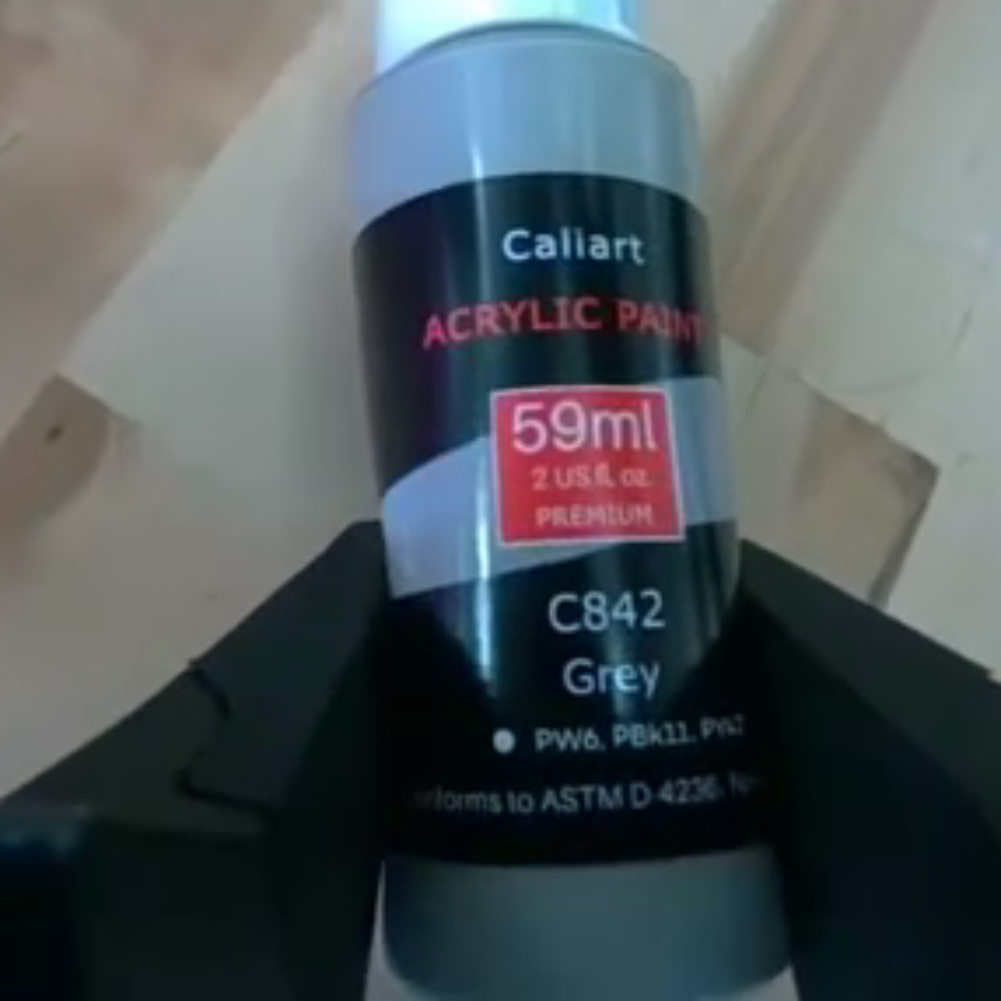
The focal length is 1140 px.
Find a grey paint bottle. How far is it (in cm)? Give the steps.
Pixel: (544, 407)
Endpoints: (372, 418), (721, 401)
Size in pixels = sqrt((721 - 372)^2 + (418 - 401)^2) = 349 px
Real size: about 2.9 cm
Distance from the camera = focal length * real size / size in pixels = 1140 * 2.9 / 349 = 9.5 cm
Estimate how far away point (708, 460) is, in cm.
9.2
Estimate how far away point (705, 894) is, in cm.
7.9
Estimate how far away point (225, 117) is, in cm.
12.2
